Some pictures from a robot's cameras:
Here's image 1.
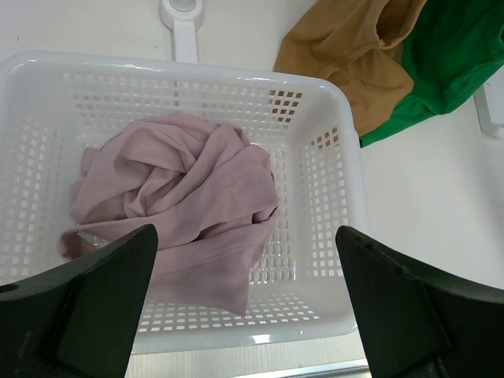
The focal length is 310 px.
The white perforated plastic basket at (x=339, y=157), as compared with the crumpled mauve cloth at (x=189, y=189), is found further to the right in the image.
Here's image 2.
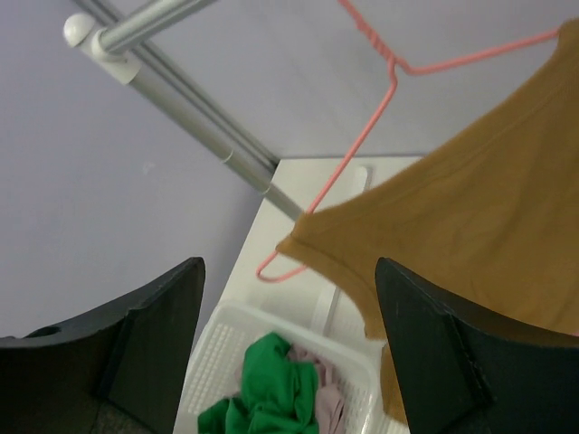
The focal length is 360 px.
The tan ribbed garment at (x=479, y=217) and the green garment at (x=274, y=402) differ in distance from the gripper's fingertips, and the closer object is the tan ribbed garment.
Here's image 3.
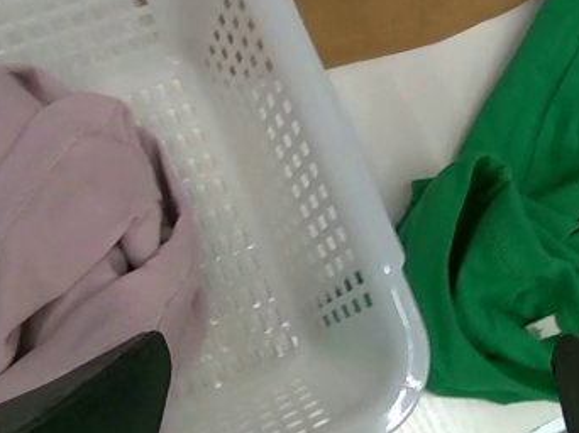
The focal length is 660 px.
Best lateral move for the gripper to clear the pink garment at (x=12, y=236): right.
